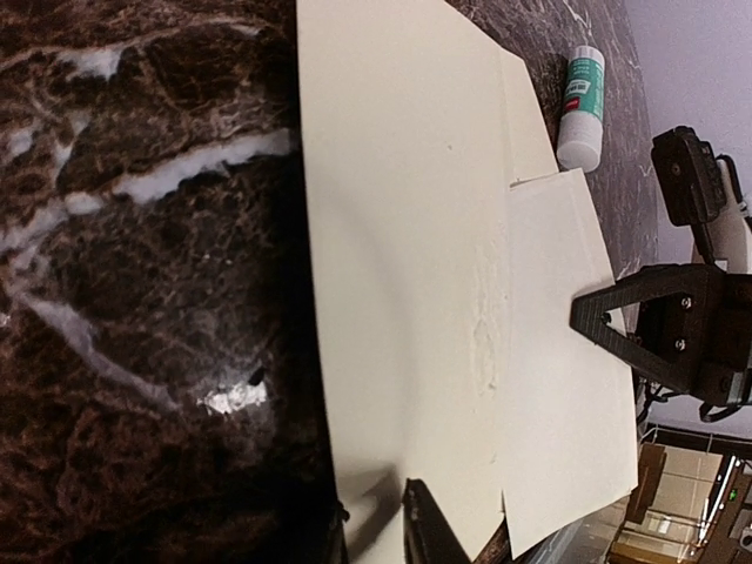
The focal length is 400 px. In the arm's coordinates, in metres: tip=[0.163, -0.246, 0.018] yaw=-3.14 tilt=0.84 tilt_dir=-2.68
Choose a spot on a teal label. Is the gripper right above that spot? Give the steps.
Teal label: pixel (583, 94)
Where the gripper would land: (349, 483)
Offset right in the image ≈ 0.151 m
Offset up in the image ≈ 0.145 m
Image right, in the arm's axes = (cos(yaw), sin(yaw)) = (cos(-3.14), sin(-3.14)) = (-1.000, -0.002)
Image up, in the arm's axes = (-sin(yaw), cos(yaw)) = (0.002, -1.000)
Move = offset right × image right + offset up × image up = 0.151 × (-1.000, -0.002) + 0.145 × (0.002, -1.000) = (-0.151, -0.145) m
Target = tip + move = (0.163, -0.246) + (-0.151, -0.145) = (0.012, -0.391) m
Length of the move = √((-0.151)² + (-0.145)²) = 0.209 m
Lined up (within 0.02 m)? 0.209 ≥ 0.02, so no
